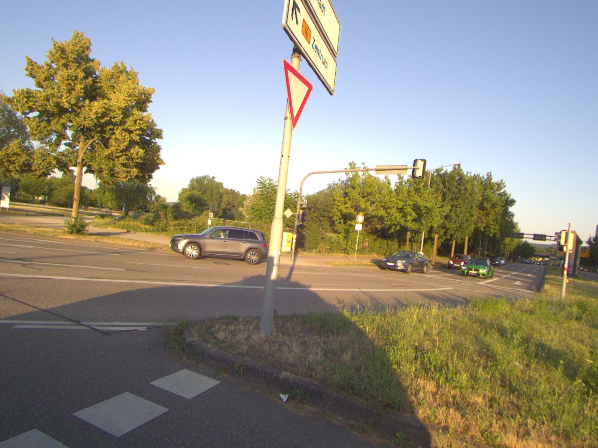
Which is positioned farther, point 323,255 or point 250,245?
point 323,255

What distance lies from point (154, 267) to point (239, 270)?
3.25m

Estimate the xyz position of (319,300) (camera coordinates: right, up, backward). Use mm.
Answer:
(514, -1860, -9219)

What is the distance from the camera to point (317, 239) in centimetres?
3309

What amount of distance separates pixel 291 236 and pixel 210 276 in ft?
53.6

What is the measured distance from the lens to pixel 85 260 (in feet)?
37.8

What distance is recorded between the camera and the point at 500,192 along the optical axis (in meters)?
56.8

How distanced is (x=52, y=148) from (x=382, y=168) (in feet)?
58.3

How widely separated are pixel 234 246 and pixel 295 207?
1530 cm

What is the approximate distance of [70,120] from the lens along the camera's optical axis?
1823cm

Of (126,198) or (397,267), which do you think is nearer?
(397,267)

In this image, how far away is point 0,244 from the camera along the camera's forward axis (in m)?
12.6

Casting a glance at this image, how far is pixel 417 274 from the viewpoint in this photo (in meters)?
24.6

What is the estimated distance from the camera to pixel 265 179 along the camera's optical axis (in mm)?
32924

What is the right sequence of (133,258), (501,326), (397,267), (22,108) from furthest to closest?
(397,267), (22,108), (133,258), (501,326)

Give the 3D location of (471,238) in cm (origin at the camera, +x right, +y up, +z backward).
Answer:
(2890, -238, -6267)

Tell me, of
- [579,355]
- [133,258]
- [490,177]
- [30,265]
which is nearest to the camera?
[579,355]

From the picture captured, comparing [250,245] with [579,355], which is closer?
[579,355]

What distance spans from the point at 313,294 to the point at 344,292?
1499 mm

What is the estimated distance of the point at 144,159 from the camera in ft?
71.0

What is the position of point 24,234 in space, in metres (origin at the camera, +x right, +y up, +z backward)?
(-13.20, -0.48, -17.36)

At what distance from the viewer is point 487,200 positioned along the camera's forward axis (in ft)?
182

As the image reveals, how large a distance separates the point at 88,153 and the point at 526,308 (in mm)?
20825
